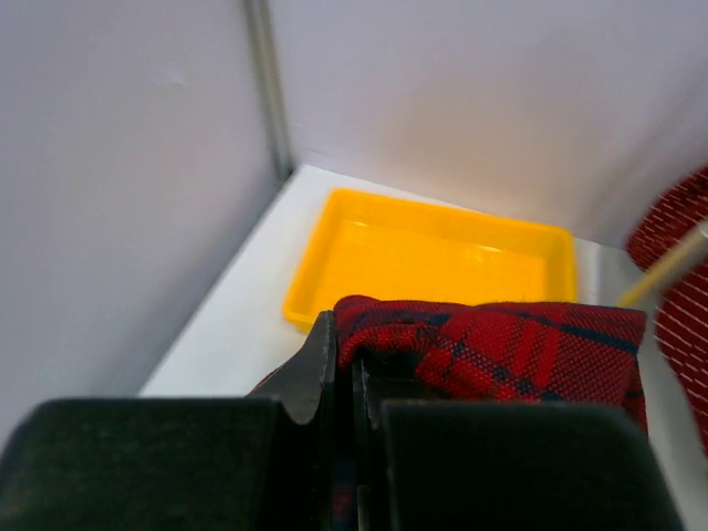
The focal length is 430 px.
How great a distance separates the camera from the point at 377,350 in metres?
0.107

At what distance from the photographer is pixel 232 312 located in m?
0.634

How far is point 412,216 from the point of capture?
27.42 inches

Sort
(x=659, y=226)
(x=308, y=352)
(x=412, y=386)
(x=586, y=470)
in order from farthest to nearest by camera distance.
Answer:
(x=659, y=226) > (x=308, y=352) > (x=412, y=386) > (x=586, y=470)

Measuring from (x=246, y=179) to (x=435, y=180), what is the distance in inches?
12.63

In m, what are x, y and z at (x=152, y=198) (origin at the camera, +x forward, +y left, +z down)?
(0.534, 0.253, -0.088)

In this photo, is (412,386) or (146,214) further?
(146,214)

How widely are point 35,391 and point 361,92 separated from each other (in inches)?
22.04

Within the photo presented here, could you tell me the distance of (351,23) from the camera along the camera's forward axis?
1.871 ft

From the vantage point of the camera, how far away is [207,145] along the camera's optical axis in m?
0.609

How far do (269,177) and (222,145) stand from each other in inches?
6.61

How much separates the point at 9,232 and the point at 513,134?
59.8 cm

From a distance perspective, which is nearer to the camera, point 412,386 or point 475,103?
point 412,386

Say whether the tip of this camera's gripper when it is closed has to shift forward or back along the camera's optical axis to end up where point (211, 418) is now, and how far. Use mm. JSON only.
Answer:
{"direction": "back", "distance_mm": 110}

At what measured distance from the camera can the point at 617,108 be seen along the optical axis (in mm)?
530

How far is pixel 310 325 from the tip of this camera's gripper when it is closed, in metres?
0.425

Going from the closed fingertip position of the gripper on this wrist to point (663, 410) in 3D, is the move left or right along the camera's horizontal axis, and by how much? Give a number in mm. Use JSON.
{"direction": "right", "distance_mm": 26}

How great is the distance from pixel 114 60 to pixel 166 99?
84 mm

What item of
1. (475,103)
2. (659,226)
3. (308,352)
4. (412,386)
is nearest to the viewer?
(412,386)

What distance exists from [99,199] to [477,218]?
50.5 centimetres

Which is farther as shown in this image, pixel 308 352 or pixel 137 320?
pixel 137 320

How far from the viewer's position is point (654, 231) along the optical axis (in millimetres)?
520

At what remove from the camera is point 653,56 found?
1.560 ft

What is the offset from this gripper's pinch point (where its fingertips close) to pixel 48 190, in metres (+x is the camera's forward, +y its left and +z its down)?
(0.249, 0.285, -0.093)

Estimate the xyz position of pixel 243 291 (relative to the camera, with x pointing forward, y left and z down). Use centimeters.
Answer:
(65.6, 17.0, 3.3)

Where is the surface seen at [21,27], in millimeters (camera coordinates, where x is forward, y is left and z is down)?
(339, 265, -192)

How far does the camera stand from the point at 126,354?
57.1 centimetres
